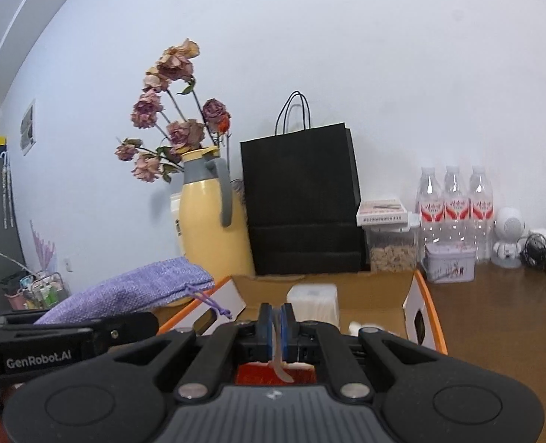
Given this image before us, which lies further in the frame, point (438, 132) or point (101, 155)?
point (101, 155)

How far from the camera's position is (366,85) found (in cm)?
56.9

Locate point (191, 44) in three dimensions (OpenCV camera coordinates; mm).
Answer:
(-151, -337, 426)

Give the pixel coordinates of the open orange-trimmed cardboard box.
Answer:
(421, 296)

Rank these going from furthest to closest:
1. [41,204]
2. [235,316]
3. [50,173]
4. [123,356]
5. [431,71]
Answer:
[41,204] → [50,173] → [431,71] → [235,316] → [123,356]

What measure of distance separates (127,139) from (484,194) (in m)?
0.897

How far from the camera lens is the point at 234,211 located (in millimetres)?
529

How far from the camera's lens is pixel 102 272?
1.141 metres

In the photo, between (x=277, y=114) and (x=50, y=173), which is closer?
(x=277, y=114)

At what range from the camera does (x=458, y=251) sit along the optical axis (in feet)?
1.461

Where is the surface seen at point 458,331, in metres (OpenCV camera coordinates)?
(0.265, 0.151, 0.305)

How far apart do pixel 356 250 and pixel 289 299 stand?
25.1cm

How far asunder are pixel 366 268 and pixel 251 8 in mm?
768

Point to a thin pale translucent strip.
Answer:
[278,363]

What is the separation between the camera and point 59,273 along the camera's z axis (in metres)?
1.377

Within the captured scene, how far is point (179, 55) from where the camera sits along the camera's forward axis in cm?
41.3

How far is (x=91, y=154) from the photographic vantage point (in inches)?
39.69

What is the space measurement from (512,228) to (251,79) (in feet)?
2.414

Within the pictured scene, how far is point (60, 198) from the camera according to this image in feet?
3.931
